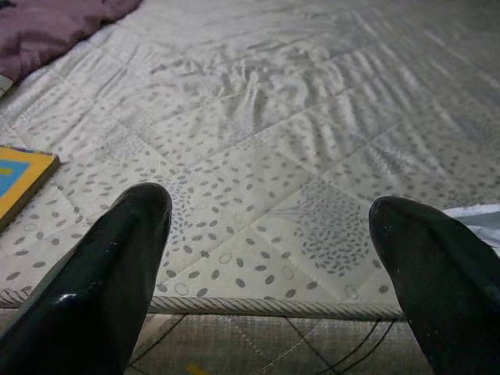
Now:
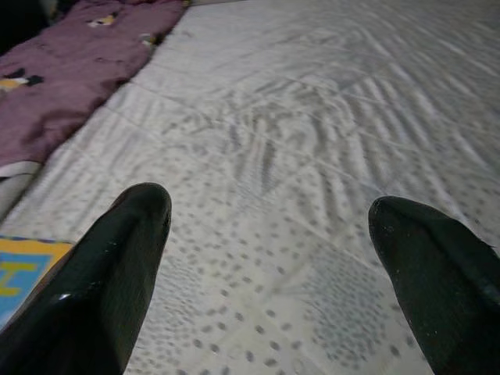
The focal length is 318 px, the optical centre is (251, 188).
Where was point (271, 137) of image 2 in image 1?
[263, 87]
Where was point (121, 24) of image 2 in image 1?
out of view
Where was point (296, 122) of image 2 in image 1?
[288, 78]
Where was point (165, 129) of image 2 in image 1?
[153, 69]
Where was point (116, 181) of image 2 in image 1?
[100, 108]
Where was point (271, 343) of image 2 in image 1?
[261, 252]
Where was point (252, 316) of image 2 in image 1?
[242, 230]
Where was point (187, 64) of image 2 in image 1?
[178, 17]
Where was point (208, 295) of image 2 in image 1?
[199, 210]
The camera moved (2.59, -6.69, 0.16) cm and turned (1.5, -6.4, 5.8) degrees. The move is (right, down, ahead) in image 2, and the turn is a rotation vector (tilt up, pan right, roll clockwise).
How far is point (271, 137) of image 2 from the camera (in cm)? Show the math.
Same point in image 1: (263, 87)
Lens distortion: small
Corrected for the turn = (263, 87) rotated by (-1.5, 6.4, -5.8) degrees = (289, 93)
Disparity in y = 93 - 137 = -44 px
Pixels from centre = 93 - 188 = -95 px
Depth = (focal length * move down - pixels from centre * move ahead) / disparity = (318 * (-6.69) - (-95) * 0.16) / (-44) = (-2127.42 - (-15.2)) / (-44) = -2112.22 / (-44) = 48.0 cm
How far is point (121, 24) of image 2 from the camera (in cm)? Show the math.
Same point in image 1: out of view, so can't triangulate
Depth by eye ≈ 97.4 cm
